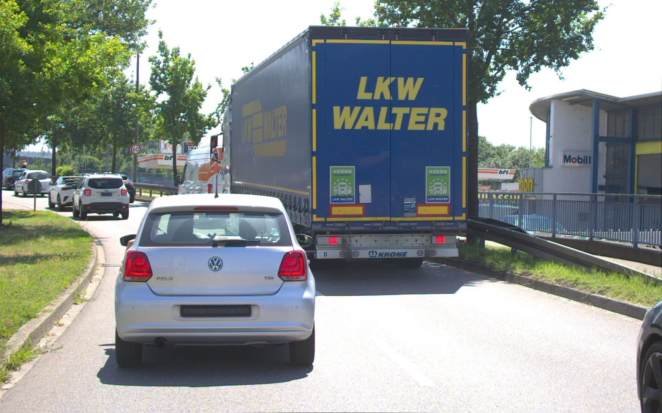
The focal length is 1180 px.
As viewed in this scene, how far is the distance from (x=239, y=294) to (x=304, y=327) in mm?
578

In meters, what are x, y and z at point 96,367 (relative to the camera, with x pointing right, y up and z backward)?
(-1.95, -1.38, -9.90)

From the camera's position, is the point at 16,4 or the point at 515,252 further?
the point at 515,252

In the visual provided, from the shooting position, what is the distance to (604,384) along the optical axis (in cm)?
931

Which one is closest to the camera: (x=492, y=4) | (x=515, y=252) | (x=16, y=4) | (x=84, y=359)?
(x=84, y=359)

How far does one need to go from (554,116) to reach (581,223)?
29978 millimetres

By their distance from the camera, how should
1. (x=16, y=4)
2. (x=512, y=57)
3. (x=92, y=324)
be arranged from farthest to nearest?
(x=512, y=57), (x=16, y=4), (x=92, y=324)

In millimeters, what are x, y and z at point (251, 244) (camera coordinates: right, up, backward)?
(-613, -333, -9322)

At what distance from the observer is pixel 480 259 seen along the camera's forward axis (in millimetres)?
21197

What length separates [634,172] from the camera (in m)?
48.5

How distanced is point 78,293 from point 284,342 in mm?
6614

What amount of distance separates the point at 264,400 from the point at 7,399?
1.85 meters

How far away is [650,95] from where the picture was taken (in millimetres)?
45684

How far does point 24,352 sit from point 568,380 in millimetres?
4618

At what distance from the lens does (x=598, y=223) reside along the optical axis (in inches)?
1005

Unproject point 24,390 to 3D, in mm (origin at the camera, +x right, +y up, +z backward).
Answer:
(-2271, -1396, -8831)

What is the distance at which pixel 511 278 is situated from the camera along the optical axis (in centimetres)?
1912

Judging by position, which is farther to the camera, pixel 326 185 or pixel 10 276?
pixel 326 185

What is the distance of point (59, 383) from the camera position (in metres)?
9.10

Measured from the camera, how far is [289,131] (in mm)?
22118

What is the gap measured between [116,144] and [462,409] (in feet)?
217

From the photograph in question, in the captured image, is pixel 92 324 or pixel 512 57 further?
pixel 512 57

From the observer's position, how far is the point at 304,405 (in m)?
8.37
